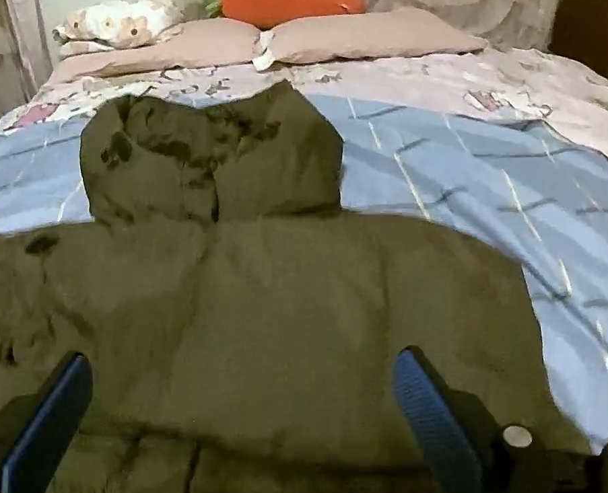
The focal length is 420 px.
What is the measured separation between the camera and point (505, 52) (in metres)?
1.235

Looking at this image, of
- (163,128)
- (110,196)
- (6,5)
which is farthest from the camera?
(6,5)

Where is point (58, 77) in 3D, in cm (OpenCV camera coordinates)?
(-75.4, -53.8, 106.0)

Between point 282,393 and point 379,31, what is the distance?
46.92 inches

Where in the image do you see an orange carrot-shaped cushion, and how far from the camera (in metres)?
(291, 1), 1.222 metres

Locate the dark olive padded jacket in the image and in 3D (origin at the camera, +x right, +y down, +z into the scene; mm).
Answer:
[225,313], at (-50, 44, 263)

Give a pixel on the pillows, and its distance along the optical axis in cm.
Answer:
(319, 38), 106.9 cm

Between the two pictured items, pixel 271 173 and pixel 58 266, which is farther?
pixel 271 173

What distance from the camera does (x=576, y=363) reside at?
0.308 m

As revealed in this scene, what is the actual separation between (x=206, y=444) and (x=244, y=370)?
0.051 m

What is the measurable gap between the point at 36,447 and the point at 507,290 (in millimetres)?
314

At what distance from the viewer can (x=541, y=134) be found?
2.189 feet

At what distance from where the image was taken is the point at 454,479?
0.073m

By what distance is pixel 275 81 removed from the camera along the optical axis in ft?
3.133

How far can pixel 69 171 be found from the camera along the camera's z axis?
1.957ft

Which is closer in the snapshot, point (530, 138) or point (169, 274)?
point (169, 274)

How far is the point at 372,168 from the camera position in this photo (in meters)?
0.562

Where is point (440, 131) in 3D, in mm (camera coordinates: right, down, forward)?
(233, -189, 653)

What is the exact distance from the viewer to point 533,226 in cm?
44.8

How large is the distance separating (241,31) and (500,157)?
0.933m
